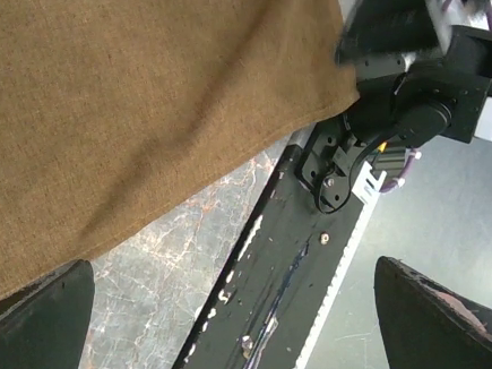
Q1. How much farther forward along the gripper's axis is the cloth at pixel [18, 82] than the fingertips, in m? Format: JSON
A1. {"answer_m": 0.177}

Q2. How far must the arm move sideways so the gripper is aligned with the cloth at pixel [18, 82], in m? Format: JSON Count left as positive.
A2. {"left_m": 0.136}

